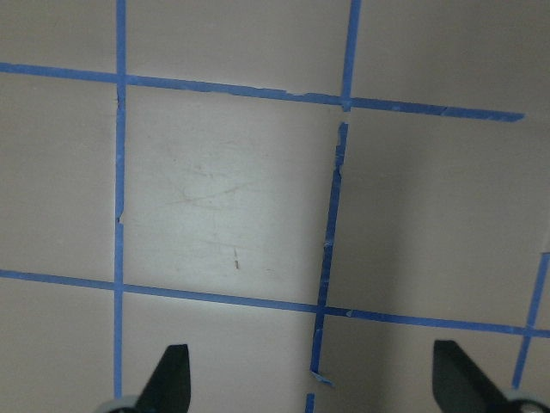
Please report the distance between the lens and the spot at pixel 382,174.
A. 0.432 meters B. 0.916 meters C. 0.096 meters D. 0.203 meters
A
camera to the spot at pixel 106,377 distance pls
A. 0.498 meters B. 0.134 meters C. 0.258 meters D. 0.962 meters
A
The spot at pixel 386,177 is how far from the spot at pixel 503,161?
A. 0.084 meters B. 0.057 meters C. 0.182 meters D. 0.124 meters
D
